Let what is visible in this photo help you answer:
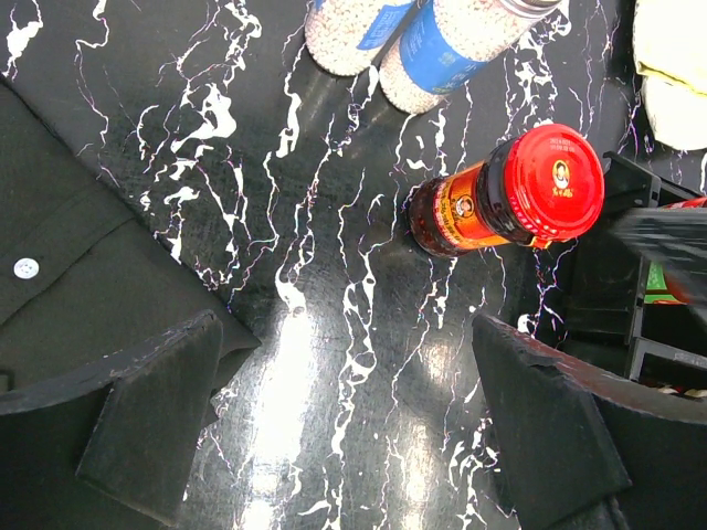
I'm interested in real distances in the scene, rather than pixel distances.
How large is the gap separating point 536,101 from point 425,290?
0.720 feet

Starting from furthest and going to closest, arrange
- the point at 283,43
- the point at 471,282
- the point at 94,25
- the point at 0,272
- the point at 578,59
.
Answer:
the point at 578,59 → the point at 471,282 → the point at 283,43 → the point at 94,25 → the point at 0,272

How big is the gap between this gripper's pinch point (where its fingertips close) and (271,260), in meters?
0.180

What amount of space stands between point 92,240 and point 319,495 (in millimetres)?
235

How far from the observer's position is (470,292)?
14.65 inches

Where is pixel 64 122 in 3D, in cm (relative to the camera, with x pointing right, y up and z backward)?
(-18.9, 9.6, -27.7)

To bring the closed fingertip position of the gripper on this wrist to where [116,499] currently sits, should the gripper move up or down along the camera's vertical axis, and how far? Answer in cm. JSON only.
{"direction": "down", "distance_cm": 2.5}

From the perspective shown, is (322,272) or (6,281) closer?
(6,281)

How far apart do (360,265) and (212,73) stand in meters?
0.179

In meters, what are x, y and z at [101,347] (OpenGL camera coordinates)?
(-0.150, -0.046, -0.252)

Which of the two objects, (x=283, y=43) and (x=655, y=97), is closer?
(x=283, y=43)

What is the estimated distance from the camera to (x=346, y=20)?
0.920 ft

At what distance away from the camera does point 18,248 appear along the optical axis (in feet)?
0.779

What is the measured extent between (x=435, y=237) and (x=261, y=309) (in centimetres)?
13.9

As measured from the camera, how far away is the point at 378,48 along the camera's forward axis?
1.027 ft

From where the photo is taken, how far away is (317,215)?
1.085ft

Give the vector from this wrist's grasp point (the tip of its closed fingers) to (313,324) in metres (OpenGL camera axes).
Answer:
(-0.030, -0.022, -0.175)

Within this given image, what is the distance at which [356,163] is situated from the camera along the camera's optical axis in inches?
13.53

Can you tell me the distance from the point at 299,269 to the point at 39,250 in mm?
161

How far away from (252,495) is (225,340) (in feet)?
0.393

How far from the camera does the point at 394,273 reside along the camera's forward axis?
34.9 cm

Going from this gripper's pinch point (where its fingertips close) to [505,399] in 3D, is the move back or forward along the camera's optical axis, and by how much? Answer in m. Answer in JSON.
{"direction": "back", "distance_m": 0.029}

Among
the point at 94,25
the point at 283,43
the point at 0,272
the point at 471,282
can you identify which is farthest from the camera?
the point at 471,282

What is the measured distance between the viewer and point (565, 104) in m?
0.422

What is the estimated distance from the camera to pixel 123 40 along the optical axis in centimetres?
29.2

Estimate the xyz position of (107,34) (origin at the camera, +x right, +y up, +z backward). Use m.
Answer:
(-0.168, 0.159, -0.289)
